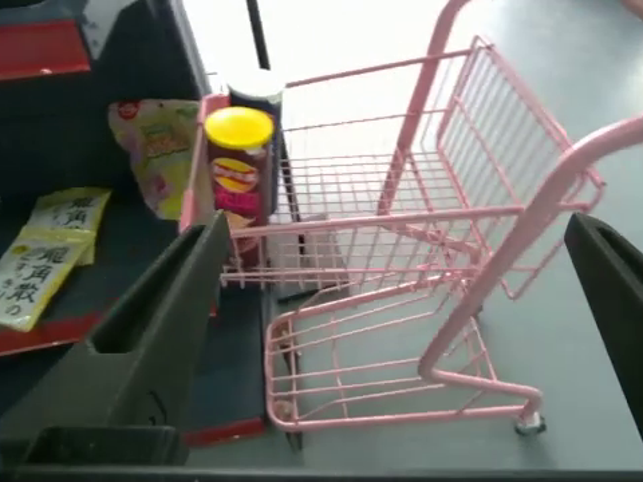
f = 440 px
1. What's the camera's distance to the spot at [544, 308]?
In camera coordinates, the spot at [544, 308] has a depth of 120 cm.
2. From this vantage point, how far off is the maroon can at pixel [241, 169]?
The maroon can at pixel [241, 169] lies at roughly 48 cm from the camera.
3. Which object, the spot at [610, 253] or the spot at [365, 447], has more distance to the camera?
Of the spot at [610, 253] and the spot at [365, 447], the one farther from the camera is the spot at [365, 447].
